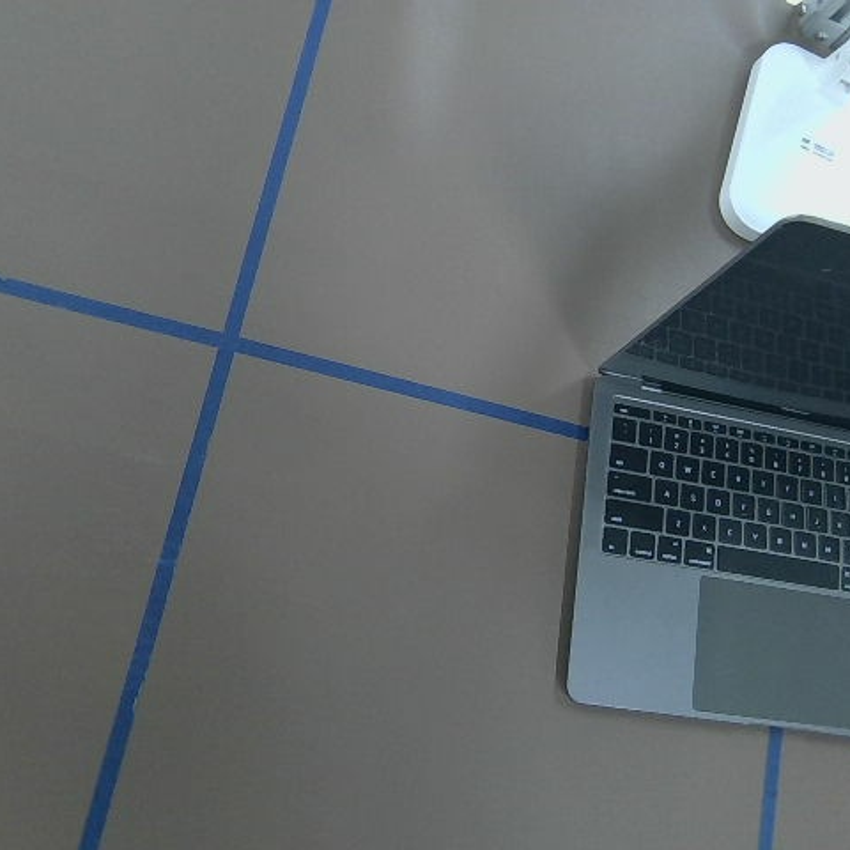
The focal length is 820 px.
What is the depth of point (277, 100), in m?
0.550
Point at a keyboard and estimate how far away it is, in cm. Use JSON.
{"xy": [707, 494], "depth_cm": 55.8}
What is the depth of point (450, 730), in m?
0.494
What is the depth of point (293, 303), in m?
0.525
